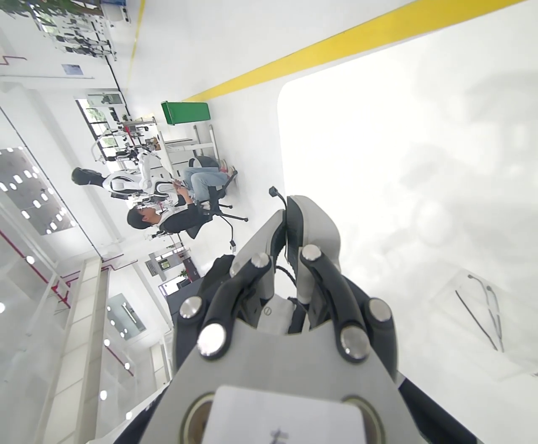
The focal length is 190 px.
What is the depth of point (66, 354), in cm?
384.0
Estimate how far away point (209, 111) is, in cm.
232.5
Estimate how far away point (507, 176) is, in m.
0.195
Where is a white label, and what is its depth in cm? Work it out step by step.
Location: (241, 416)
Edges: (209, 414), (361, 414)
Apparent size = 361 − 209 = 152 px
True size ≈ 3.6 cm
Depth = focal length × true size ÷ apparent size = 190 × 3.6 ÷ 152 = 4.5 cm
